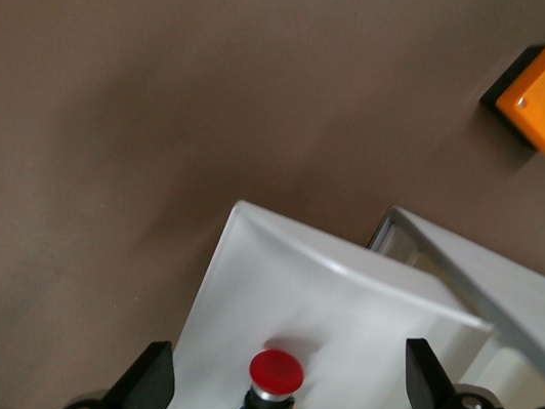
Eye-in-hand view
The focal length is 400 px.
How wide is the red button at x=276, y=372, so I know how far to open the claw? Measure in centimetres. 4 centimetres.
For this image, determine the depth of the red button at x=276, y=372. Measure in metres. 0.28 metres.
